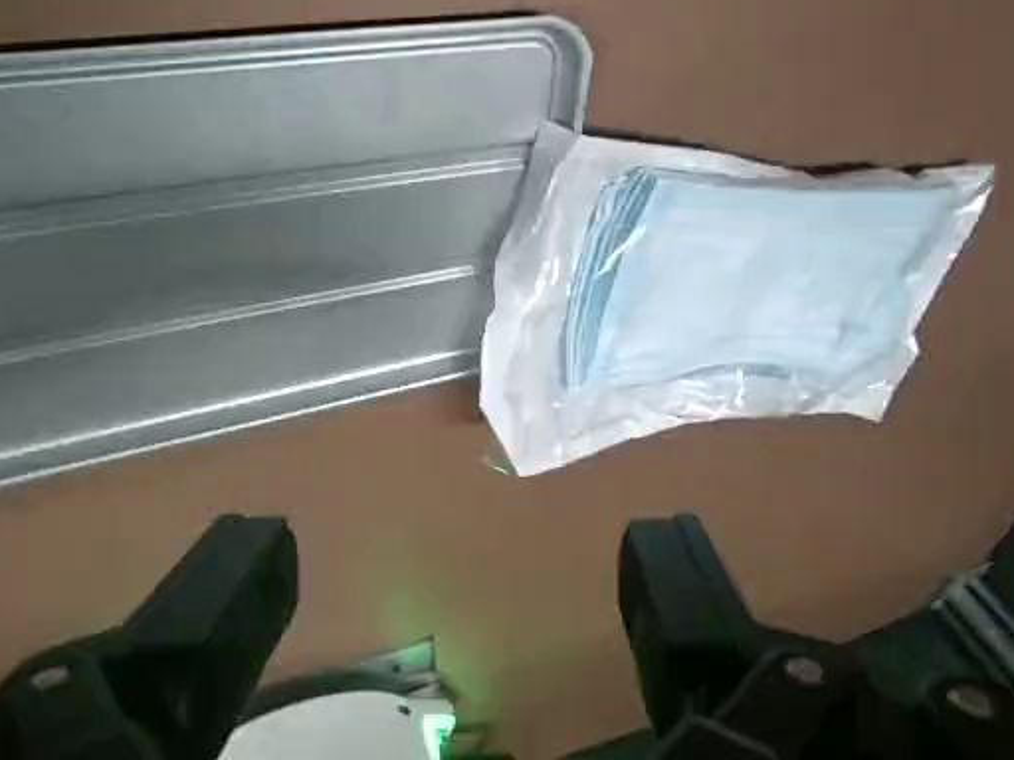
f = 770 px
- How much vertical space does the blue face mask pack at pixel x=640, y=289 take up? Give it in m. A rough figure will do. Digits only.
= 0.03
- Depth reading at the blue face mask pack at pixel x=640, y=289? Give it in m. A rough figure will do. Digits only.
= 0.30
